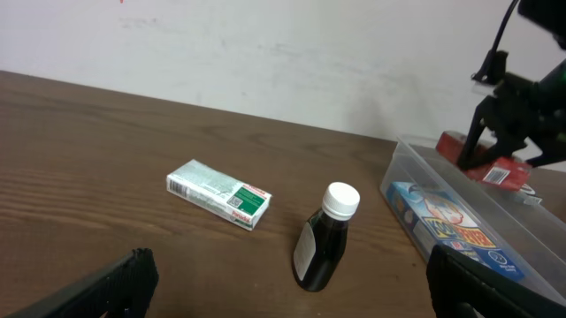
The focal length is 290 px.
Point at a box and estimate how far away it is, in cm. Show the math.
Position in the image: (226, 197)
Edges: (175, 171), (262, 213)
Size in the image = sqrt((262 - 175)^2 + (213 - 171)^2) = 97 px
Physical size: about 12.1 cm
Distance = focal length * physical size / size in the image = 290 * 12.1 / 97 = 36.2 cm
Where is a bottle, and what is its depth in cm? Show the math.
Position in the image: (321, 244)
Edges: (303, 227), (345, 244)
Size in the image = sqrt((345 - 303)^2 + (244 - 227)^2) = 45 px
Physical size: about 4.2 cm
Distance = focal length * physical size / size in the image = 290 * 4.2 / 45 = 27.1 cm
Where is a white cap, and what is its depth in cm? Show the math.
Position in the image: (340, 200)
Edges: (333, 218), (347, 185)
Size in the image = sqrt((347 - 333)^2 + (218 - 185)^2) = 36 px
Physical size: about 3.2 cm
Distance = focal length * physical size / size in the image = 290 * 3.2 / 36 = 25.8 cm
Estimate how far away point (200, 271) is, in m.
0.278
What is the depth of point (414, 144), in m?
0.438
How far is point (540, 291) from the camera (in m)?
0.237
